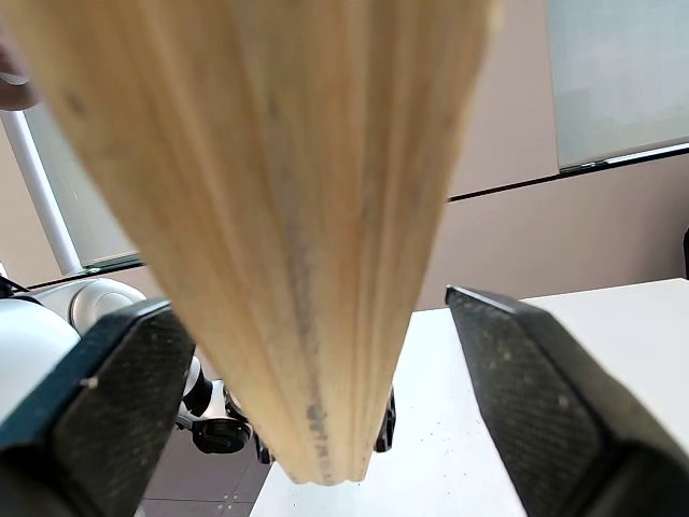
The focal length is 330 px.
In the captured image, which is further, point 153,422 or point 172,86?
point 153,422

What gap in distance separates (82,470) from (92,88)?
0.193 feet

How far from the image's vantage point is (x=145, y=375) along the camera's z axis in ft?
0.230

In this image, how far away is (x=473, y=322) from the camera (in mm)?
85

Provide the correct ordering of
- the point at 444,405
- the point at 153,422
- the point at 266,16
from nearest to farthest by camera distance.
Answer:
the point at 266,16, the point at 153,422, the point at 444,405

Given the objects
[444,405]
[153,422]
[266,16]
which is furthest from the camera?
[444,405]

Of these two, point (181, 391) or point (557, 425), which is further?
point (181, 391)

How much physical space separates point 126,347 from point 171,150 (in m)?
0.039

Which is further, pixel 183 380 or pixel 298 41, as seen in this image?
pixel 183 380

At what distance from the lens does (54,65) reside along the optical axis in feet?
0.143

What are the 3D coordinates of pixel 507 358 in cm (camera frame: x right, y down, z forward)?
(3.7, 1.7, 7.1)

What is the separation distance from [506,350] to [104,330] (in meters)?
0.084

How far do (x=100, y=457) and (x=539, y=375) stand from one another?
8.0cm

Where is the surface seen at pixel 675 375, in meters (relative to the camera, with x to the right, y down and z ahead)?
(0.458, 0.132, 0.436)

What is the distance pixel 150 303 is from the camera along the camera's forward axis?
3.03 inches

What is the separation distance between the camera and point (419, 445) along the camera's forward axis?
42.4 cm

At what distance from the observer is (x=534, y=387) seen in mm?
62

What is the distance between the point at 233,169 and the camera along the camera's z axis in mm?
52

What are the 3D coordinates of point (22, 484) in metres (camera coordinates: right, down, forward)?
(-0.045, 0.030, 0.045)

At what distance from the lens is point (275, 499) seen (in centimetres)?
39.2

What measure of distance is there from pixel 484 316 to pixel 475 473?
377mm

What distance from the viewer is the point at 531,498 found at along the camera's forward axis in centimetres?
6.5

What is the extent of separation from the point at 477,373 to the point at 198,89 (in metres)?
0.086
